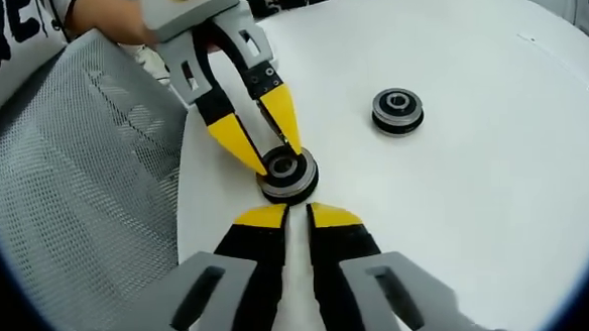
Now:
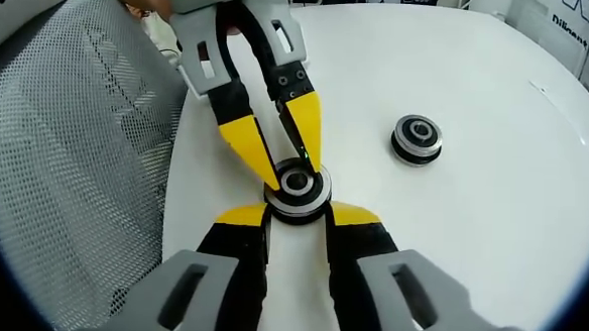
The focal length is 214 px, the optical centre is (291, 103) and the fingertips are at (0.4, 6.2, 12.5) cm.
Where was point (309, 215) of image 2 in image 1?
[296, 195]
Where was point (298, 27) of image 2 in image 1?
[262, 32]
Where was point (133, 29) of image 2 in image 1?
[128, 64]
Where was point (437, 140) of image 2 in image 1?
[416, 107]
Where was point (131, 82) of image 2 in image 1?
[135, 111]
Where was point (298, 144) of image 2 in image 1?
[278, 132]
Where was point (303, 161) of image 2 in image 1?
[286, 148]
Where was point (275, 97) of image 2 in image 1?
[254, 96]
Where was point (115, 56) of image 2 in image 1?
[116, 90]
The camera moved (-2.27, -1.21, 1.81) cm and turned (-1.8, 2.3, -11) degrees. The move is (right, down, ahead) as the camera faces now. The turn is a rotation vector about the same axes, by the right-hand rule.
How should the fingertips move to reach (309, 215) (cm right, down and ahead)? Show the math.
Match in image 1: (296, 195)
Lens distortion: large, but it mostly cancels out here
Without the rotation = (296, 195) rotated by (1.8, -2.3, 11) degrees = (271, 186)
Disparity in x = 271 − 309 = -38 px
Pixels from centre = 271 − 291 = -20 px
Depth = (focal length × move right − pixels from centre × move ahead) / disparity = (214 × (-2.27) − (-20) × 1.81) / (-38) = (-485.78 − (-36.2)) / (-38) = -449.58 / (-38) = 11.8 cm
Right of the camera ≈ 1.1 cm
Down from the camera ≈ 6.8 cm
Offset = (right, down, depth) − fingertips = (1.1, 6.8, 11.8) − (0.4, 6.2, 12.5) = (0.7, 0.6, -0.7) cm
Would the fingertips close on that exact spot? yes
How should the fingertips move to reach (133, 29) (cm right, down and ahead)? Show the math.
Match in image 1: (128, 64)
Lens distortion: too large to triangulate
Depth by eye ≈ 18.7 cm
Right of the camera ≈ -18.2 cm
Down from the camera ≈ -8.5 cm
Offset = (right, down, depth) − fingertips = (-18.2, -8.5, 18.7) − (0.4, 6.2, 12.5) = (-18.6, -14.7, 6.2) cm
Would the fingertips close on that exact spot? no
